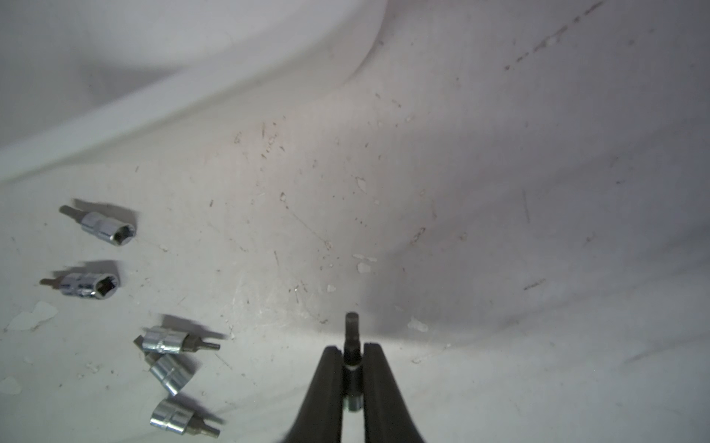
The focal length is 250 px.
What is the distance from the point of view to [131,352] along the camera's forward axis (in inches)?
5.22

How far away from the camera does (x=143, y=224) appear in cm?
12.0

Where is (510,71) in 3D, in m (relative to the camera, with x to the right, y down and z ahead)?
(0.063, -0.056, 0.100)

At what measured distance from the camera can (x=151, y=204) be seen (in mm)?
118

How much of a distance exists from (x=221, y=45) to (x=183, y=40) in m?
0.016

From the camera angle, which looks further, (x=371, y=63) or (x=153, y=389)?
(x=153, y=389)

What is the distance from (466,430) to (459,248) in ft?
0.288

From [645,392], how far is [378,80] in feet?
0.589

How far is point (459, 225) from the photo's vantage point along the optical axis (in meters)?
0.112

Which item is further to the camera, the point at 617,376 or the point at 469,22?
the point at 617,376

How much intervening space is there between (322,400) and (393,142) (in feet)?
0.295

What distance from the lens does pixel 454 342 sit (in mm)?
121

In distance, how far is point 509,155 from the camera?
0.106 metres

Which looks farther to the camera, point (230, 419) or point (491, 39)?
point (230, 419)

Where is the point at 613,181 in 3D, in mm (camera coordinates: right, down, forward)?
(107, -16, 105)

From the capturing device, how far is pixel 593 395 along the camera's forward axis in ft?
0.396

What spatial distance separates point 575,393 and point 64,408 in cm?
27.1

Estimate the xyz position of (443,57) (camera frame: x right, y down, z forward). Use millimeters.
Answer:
(36, -62, 101)

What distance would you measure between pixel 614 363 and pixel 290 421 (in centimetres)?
15.8

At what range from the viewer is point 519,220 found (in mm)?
110

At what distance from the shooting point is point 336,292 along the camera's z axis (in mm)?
120
